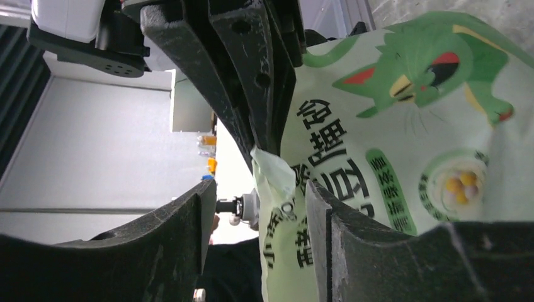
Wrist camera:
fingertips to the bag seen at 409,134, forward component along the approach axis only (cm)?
2.6 centimetres
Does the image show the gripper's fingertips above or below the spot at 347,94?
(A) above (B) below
B
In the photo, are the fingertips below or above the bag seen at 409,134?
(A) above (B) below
B
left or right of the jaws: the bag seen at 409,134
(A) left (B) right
B
